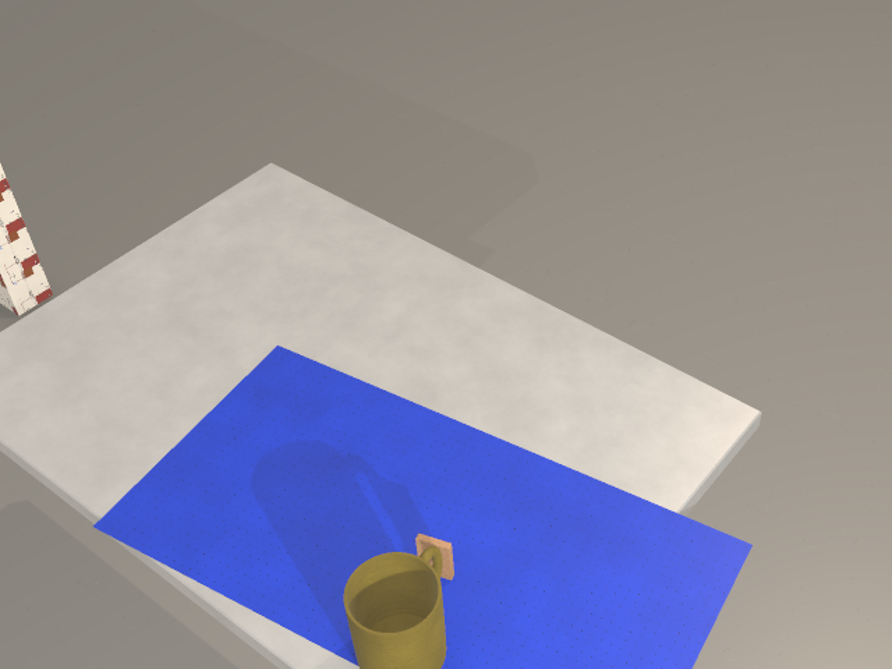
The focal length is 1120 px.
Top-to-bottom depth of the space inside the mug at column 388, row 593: 0.098 m
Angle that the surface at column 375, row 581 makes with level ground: 90°
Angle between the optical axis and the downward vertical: 46°
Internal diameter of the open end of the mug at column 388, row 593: 0.082 m
